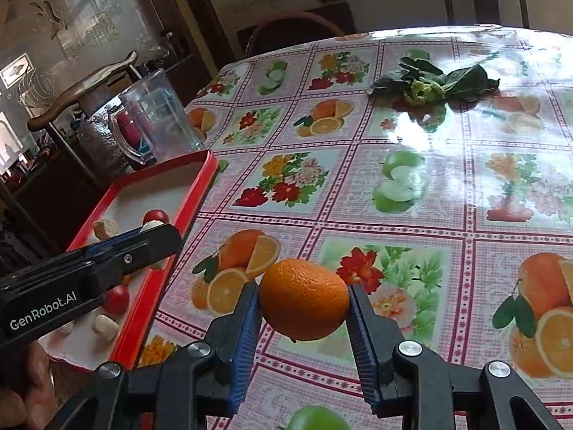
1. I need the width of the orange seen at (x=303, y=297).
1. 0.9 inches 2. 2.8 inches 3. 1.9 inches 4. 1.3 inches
4
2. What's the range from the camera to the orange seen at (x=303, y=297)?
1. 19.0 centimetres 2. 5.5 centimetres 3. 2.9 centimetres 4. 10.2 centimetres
4
